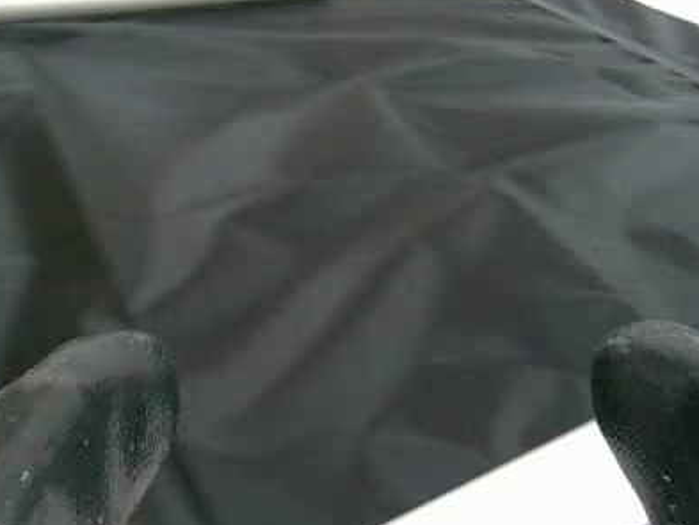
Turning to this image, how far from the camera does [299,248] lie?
0.325 meters

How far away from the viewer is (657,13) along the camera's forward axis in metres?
0.727

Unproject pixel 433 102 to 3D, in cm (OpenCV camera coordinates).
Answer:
(5.6, -10.5, 49.4)

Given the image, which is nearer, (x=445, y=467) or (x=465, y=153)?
(x=445, y=467)

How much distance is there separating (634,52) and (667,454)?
639 millimetres

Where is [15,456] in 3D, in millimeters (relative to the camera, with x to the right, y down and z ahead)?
(-30, 17, 63)

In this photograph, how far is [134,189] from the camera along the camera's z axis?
351mm

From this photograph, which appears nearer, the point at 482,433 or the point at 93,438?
the point at 93,438

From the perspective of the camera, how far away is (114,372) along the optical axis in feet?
0.268

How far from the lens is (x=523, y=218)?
375mm

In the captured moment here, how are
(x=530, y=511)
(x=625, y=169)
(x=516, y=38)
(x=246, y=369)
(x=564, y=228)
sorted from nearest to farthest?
1. (x=530, y=511)
2. (x=246, y=369)
3. (x=564, y=228)
4. (x=625, y=169)
5. (x=516, y=38)

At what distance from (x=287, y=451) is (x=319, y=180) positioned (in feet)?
0.611

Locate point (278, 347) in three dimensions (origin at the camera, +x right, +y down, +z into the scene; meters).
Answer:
(-0.026, 0.032, 0.266)

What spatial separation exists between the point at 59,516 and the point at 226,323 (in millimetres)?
213

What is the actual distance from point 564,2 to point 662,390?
29.15 inches

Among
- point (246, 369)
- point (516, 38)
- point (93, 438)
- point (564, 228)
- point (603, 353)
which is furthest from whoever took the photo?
point (516, 38)

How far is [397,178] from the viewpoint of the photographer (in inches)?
15.48

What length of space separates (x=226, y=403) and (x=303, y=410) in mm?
26

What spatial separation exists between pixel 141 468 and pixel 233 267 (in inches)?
8.76

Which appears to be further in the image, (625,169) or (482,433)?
(625,169)

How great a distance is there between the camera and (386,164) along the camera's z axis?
1.331 ft

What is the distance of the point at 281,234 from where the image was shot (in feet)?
1.092

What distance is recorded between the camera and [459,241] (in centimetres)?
34.8
